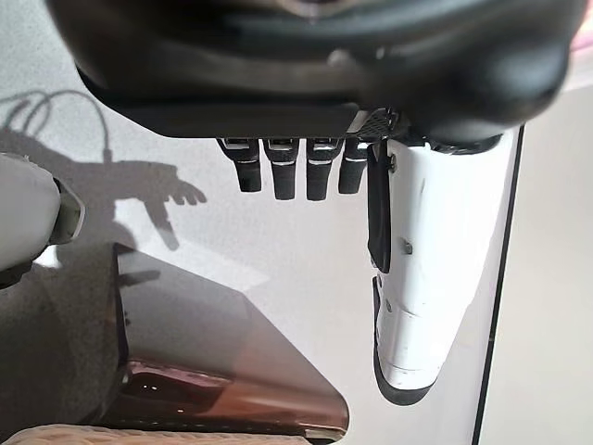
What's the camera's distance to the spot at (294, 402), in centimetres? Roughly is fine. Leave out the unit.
30
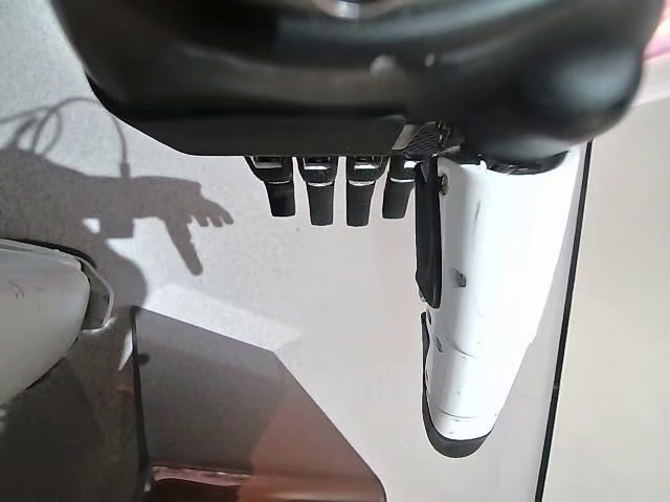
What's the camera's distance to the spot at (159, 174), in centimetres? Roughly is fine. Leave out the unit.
57
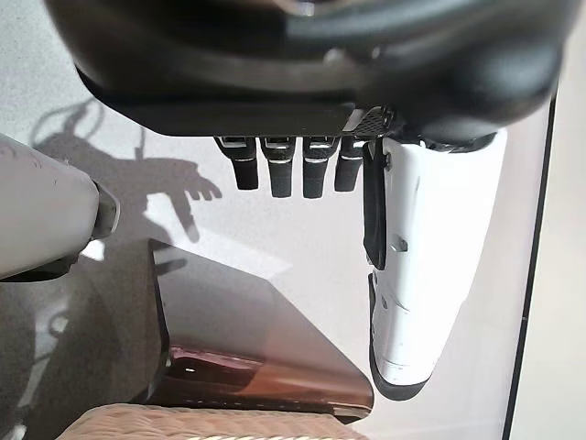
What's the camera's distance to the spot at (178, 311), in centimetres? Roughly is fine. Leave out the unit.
31
